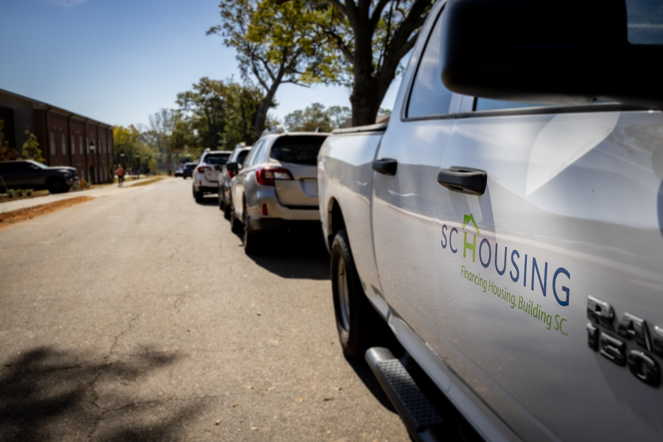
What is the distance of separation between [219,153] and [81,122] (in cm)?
4119

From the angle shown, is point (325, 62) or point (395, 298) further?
point (325, 62)

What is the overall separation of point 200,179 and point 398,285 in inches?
669

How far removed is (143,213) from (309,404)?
496 inches

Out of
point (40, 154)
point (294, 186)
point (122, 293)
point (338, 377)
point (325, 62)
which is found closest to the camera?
point (338, 377)

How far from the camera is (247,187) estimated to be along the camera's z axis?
7656 millimetres

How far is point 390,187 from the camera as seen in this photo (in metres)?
2.50

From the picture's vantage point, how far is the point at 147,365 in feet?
12.4

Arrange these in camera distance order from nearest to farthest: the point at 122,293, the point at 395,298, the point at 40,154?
the point at 395,298 < the point at 122,293 < the point at 40,154

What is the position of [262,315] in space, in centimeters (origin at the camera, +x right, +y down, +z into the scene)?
(-68, 94, 494)

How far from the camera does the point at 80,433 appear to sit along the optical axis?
9.39 feet

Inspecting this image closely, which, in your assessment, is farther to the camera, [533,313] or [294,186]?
[294,186]

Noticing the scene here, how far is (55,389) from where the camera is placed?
3389mm

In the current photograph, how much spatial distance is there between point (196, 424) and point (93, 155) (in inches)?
2242

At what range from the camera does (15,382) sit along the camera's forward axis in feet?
11.4

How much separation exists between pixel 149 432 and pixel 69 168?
2886cm

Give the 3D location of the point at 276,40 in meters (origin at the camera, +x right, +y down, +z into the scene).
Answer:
(-1.95, -6.34, 17.48)

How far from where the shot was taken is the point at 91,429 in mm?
2910

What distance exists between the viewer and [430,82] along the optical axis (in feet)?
8.16

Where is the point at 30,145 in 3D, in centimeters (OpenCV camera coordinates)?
(-2035, -509, 3362)

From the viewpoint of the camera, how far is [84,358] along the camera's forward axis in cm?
391

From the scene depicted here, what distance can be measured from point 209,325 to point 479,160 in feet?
11.9
